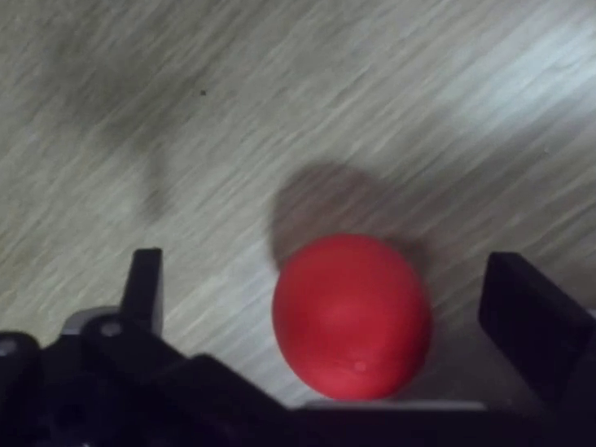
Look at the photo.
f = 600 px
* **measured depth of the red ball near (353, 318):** 140 millimetres
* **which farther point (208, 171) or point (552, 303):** point (208, 171)
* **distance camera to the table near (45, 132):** 158 millimetres
